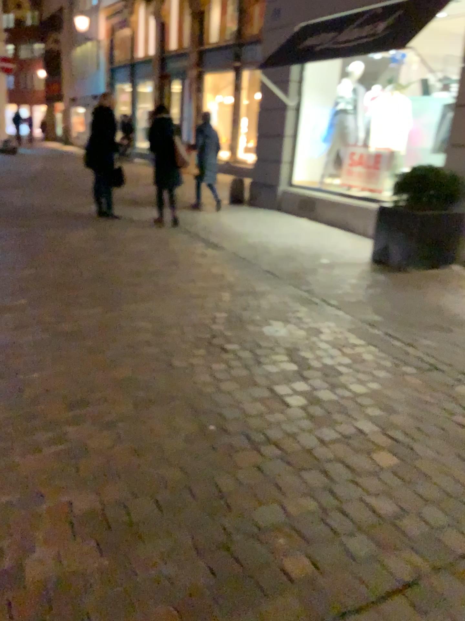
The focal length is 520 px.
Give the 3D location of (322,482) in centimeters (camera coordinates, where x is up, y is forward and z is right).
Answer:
(-68, 198, 34)

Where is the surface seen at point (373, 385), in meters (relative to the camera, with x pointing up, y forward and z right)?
(-0.45, 2.85, 0.77)

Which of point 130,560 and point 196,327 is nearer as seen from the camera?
point 130,560

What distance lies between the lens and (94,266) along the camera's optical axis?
4598 mm

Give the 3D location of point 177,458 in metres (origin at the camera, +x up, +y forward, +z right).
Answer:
(-0.61, 2.06, -0.22)

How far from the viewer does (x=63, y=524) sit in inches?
67.0

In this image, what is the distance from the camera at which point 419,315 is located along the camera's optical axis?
161 inches

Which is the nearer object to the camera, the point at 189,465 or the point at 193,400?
the point at 189,465

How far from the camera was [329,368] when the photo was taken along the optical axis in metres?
3.01

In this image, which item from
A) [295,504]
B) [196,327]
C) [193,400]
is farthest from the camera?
[196,327]

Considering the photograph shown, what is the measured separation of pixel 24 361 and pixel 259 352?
52.1 inches

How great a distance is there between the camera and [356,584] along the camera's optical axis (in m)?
1.52

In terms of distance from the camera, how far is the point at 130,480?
1.91 m

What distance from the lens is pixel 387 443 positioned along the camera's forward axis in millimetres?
2287

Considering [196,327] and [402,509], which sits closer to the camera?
[402,509]

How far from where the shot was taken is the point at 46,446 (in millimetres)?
2090

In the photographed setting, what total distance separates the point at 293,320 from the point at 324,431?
1495 mm

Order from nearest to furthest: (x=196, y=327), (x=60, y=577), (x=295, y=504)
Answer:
(x=60, y=577)
(x=295, y=504)
(x=196, y=327)

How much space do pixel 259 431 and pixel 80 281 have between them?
2439mm

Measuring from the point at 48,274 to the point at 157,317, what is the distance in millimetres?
1319

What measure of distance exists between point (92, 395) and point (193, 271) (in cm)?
238

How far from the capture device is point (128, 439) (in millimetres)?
2160

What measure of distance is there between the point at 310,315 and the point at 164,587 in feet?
8.65
